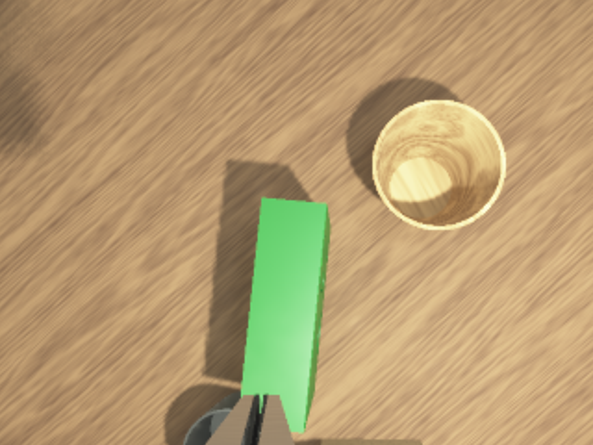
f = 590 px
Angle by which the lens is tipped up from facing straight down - 8 degrees
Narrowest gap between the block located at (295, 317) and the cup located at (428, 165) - 3.9 cm
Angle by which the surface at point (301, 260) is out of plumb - 90 degrees
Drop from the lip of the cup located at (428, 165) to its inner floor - 9.7 cm
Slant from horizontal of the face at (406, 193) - 0 degrees
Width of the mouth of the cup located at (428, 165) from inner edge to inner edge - 9.0 cm
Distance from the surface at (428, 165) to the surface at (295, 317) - 21.9 cm
